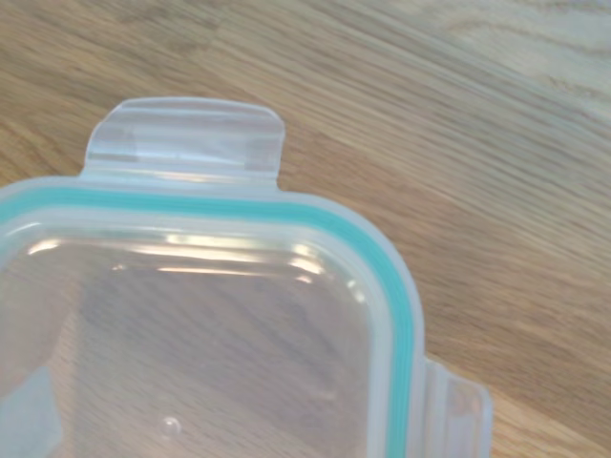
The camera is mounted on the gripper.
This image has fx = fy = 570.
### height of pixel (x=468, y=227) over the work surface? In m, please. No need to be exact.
Around 0.00 m

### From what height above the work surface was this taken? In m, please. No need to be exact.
Around 0.21 m

